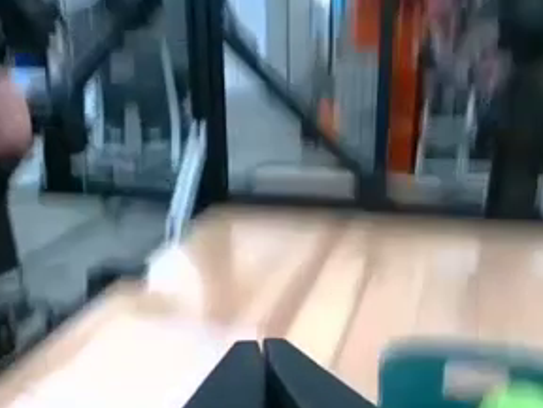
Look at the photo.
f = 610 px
Operator: If I'm looking through this camera, how far away is the surface at x=508, y=155?
Robot: approx. 69.5 cm
Operator: I'm trying to figure out if the surface at x=406, y=61 or the surface at x=63, y=85 is closer to the camera. Which?
Robot: the surface at x=63, y=85
Operator: Estimate, in the real 3D scene, the distance from the surface at x=364, y=31 to the surface at x=63, y=85.
Robot: approx. 194.2 cm
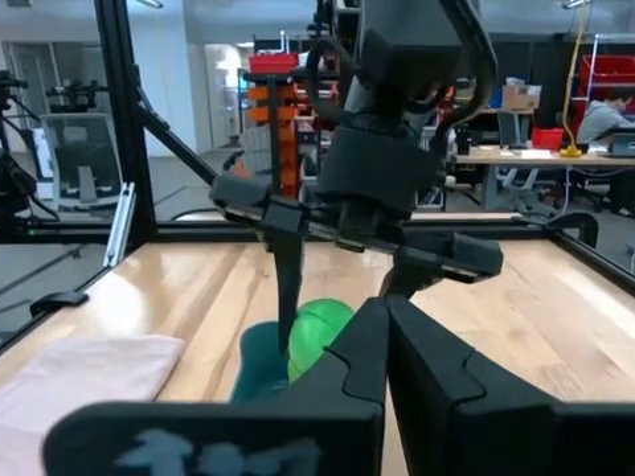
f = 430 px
Operator: If I'm looking through this camera, how far away is the surface at x=273, y=62?
Robot: approx. 232.0 cm
Operator: I'm trying to figure out if the surface at x=345, y=124 or the surface at x=310, y=142 is closer to the camera. Which?
Robot: the surface at x=345, y=124
Operator: Estimate, in the real 3D scene, the distance from the surface at x=553, y=205 to the surface at x=310, y=142.
Robot: approx. 219.6 cm
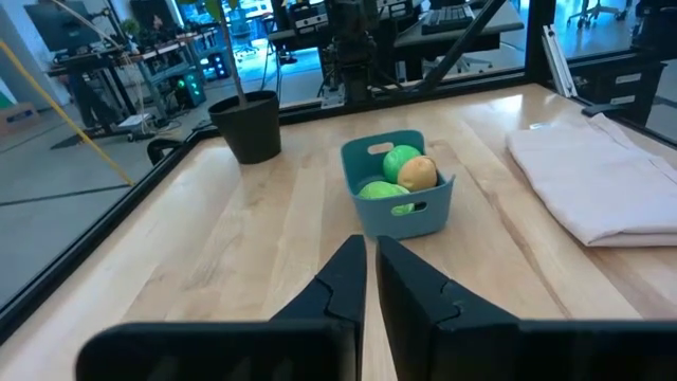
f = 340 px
Operator: If I'm looking through this camera, how far away is the surface at x=387, y=297?
Robot: approx. 8.9 cm
Operator: I'm trying to figure out if the surface at x=450, y=270 or the surface at x=534, y=194 is closer to the camera. Which?
Robot: the surface at x=450, y=270
Operator: Estimate, in the real 3D scene, the distance from the surface at x=450, y=270 to the surface at x=387, y=297.
Robot: approx. 23.4 cm
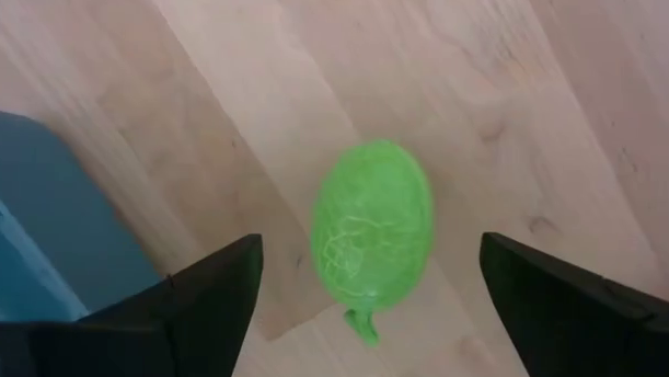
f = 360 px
Operator: If I'm looking through this camera, how far away is the surface at x=648, y=40?
Robot: approx. 15.6 cm
Operator: Estimate, in the real 3D scene, the distance from the surface at x=381, y=114 to the surface at x=465, y=176.
Robot: approx. 5.0 cm
